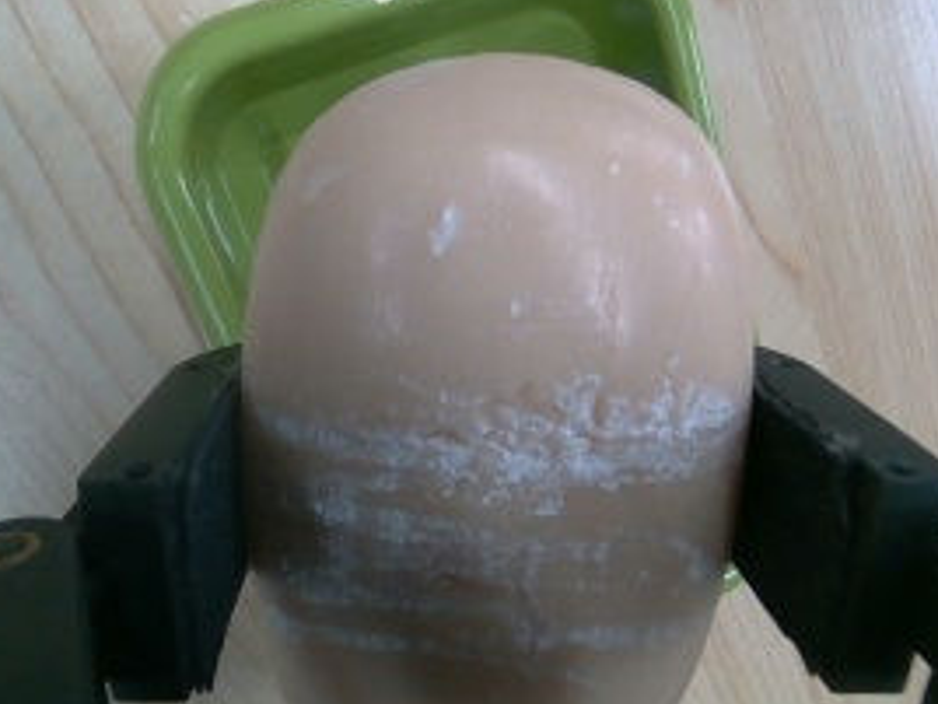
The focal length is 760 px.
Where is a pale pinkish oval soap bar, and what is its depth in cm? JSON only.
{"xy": [495, 376], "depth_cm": 7.2}
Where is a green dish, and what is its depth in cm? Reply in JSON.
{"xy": [253, 75], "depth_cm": 12.1}
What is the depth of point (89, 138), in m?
0.144
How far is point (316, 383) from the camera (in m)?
0.076
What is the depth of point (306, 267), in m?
0.076
